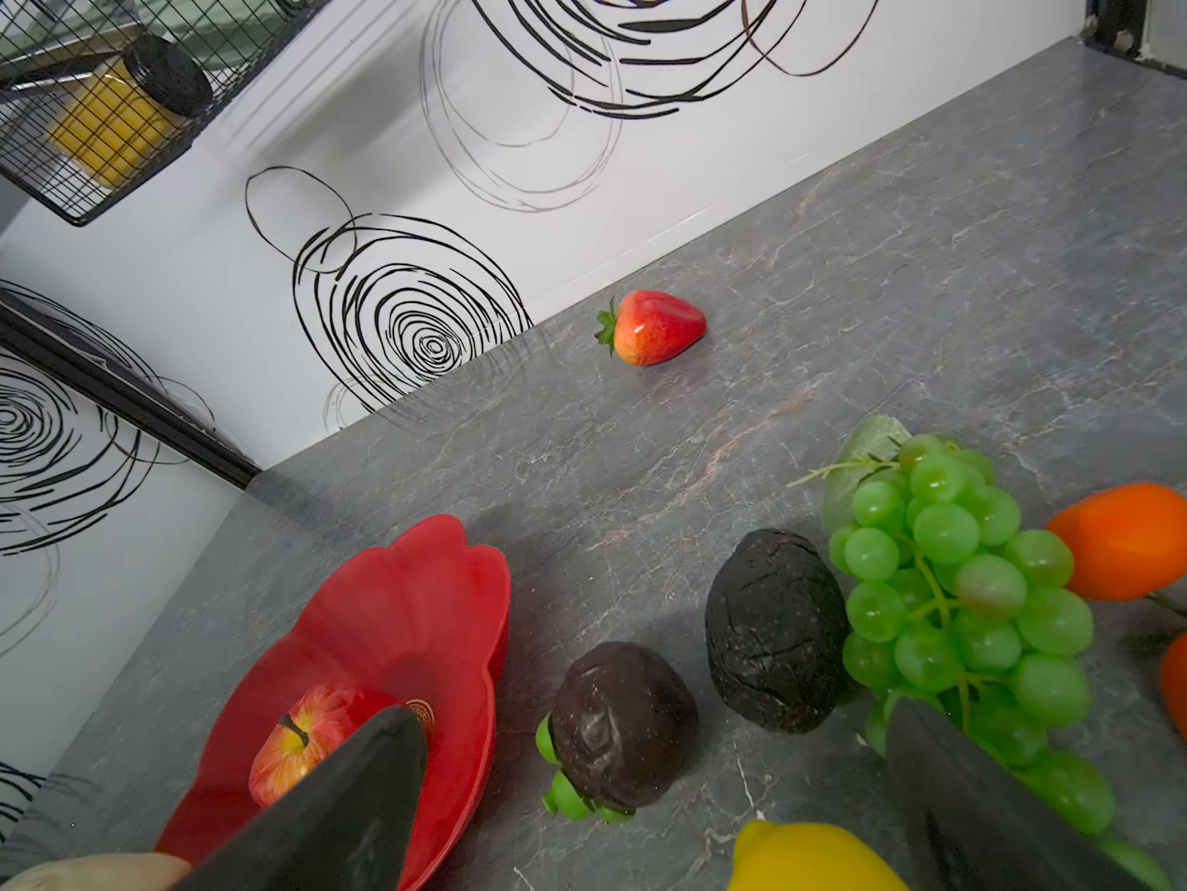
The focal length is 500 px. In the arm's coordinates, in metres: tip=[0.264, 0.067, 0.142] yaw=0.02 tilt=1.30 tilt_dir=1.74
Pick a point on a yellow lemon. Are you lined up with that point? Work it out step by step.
Yellow lemon: pixel (800, 855)
Spot straight below the gripper: (793, 823)
Offset right in the image ≈ 0.002 m
Offset up in the image ≈ -0.008 m
Image right, in the arm's axes = (cos(yaw), sin(yaw)) = (cos(0.02), sin(0.02)) = (1.000, 0.020)
Image up, in the arm's axes = (-sin(yaw), cos(yaw)) = (-0.020, 1.000)
Move = offset right × image right + offset up × image up = 0.002 × (1.000, 0.020) + (-0.008) × (-0.020, 1.000) = (0.002, -0.008) m
Target = tip + move = (0.264, 0.067) + (0.002, -0.008) = (0.266, 0.059) m
Length of the move = √(0.002² + (-0.008)²) = 0.008 m
Lined up (within 0.02 m)? 0.008 < 0.02, so yes
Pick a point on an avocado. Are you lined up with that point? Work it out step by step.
Avocado: pixel (775, 614)
Spot straight below the gripper: (793, 823)
Offset right in the image ≈ 0.008 m (as if seen from straight overhead; perspective puts the point's pixel left of the landing spot)
Offset up in the image ≈ 0.059 m
Image right, in the arm's axes = (cos(yaw), sin(yaw)) = (cos(0.02), sin(0.02)) = (1.000, 0.020)
Image up, in the arm's axes = (-sin(yaw), cos(yaw)) = (-0.020, 1.000)
Move = offset right × image right + offset up × image up = 0.008 × (1.000, 0.020) + 0.059 × (-0.020, 1.000) = (0.007, 0.059) m
Target = tip + move = (0.264, 0.067) + (0.007, 0.059) = (0.271, 0.126) m
Length of the move = √(0.007² + 0.059²) = 0.059 m
Lined up (within 0.02 m)? 0.059 ≥ 0.02, so no
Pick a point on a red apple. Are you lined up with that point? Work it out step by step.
Red apple: pixel (330, 710)
Spot straight below the gripper: (793, 823)
Offset right in the image ≈ -0.223 m
Offset up in the image ≈ 0.062 m
Image right, in the arm's axes = (cos(yaw), sin(yaw)) = (cos(0.02), sin(0.02)) = (1.000, 0.020)
Image up, in the arm's axes = (-sin(yaw), cos(yaw)) = (-0.020, 1.000)
Move = offset right × image right + offset up × image up = -0.223 × (1.000, 0.020) + 0.062 × (-0.020, 1.000) = (-0.224, 0.058) m
Target = tip + move = (0.264, 0.067) + (-0.224, 0.058) = (0.040, 0.125) m
Length of the move = √((-0.224)² + 0.058²) = 0.231 m
Lined up (within 0.02 m)? 0.231 ≥ 0.02, so no
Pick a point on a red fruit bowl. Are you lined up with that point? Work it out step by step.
Red fruit bowl: pixel (399, 629)
Spot straight below the gripper: (793, 823)
Offset right in the image ≈ -0.270 m
Offset up in the image ≈ 0.138 m
Image right, in the arm's axes = (cos(yaw), sin(yaw)) = (cos(0.02), sin(0.02)) = (1.000, 0.020)
Image up, in the arm's axes = (-sin(yaw), cos(yaw)) = (-0.020, 1.000)
Move = offset right × image right + offset up × image up = -0.270 × (1.000, 0.020) + 0.138 × (-0.020, 1.000) = (-0.273, 0.133) m
Target = tip + move = (0.264, 0.067) + (-0.273, 0.133) = (-0.009, 0.200) m
Length of the move = √((-0.273)² + 0.133²) = 0.304 m
Lined up (within 0.02 m)? 0.304 ≥ 0.02, so no
